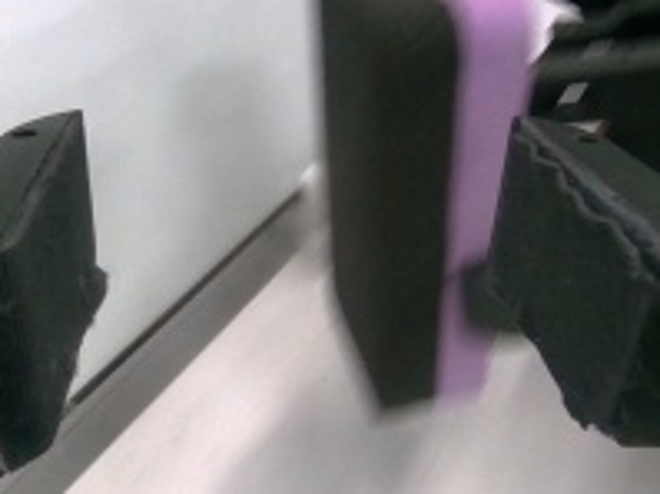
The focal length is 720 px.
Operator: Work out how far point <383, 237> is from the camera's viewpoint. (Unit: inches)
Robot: 6.0 in
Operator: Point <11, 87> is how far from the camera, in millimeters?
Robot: 167 mm
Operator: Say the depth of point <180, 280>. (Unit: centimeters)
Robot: 21.0 cm
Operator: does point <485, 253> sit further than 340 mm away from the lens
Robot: No
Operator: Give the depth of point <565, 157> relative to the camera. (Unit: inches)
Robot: 3.6 in
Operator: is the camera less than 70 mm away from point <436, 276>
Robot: No
